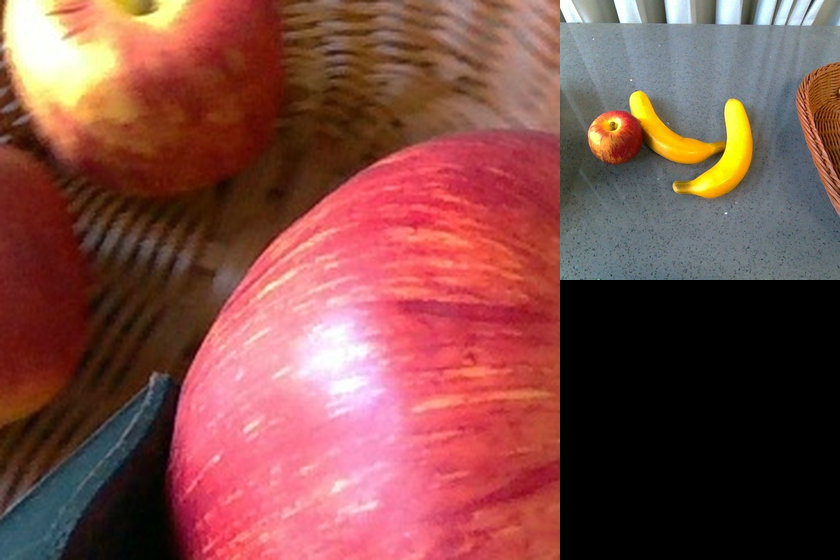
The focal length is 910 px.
Prompt: is the point at (193, 343) further away than 200 millimetres from cam
True or false?
Response: true

Prompt: Compute the depth of the stem-up apple at (141, 53) in camera coordinates.
Response: 219 millimetres

Prompt: does the point at (359, 84) sit closer to the lens than the point at (275, 284) does
True or false?
Response: false

